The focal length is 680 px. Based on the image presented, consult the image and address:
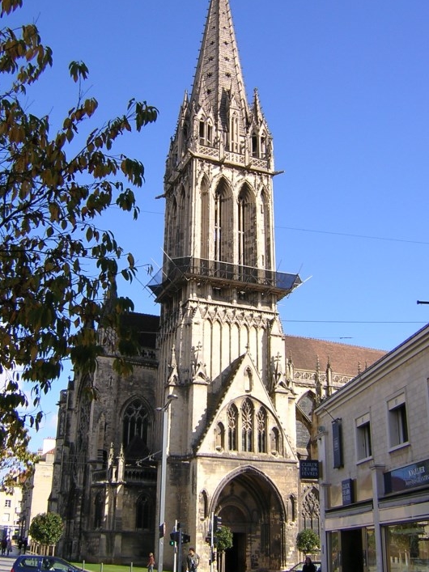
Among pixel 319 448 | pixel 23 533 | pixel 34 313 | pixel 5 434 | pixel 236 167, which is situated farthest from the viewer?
pixel 23 533

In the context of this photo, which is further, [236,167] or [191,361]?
[236,167]

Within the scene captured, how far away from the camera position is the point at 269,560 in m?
35.8

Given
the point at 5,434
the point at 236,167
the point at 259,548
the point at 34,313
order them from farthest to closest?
the point at 236,167 > the point at 259,548 > the point at 5,434 > the point at 34,313

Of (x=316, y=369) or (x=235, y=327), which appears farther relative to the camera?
(x=316, y=369)

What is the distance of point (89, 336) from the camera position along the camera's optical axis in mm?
7895

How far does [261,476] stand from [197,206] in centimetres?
1727

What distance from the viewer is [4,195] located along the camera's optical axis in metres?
8.47

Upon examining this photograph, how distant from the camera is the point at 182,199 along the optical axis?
4631 centimetres

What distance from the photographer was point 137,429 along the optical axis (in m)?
42.6

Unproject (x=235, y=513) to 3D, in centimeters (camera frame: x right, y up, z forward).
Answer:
(117, -1247, 3720)

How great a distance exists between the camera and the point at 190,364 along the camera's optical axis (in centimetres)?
3843

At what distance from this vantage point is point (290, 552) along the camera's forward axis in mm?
34986

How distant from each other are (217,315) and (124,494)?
11.5 m

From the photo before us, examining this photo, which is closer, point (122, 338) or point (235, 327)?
point (122, 338)

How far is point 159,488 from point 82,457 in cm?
916

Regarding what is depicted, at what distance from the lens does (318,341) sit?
54.7m

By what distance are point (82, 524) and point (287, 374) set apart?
15681mm

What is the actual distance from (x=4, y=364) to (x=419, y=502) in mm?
10465

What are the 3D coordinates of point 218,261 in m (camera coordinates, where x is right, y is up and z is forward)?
(0.27, 1.50, 41.68)

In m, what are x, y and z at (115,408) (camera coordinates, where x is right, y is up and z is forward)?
(-6.17, -7.65, 42.07)

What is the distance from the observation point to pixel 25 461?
603 inches

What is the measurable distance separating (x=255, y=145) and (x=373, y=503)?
34250 millimetres
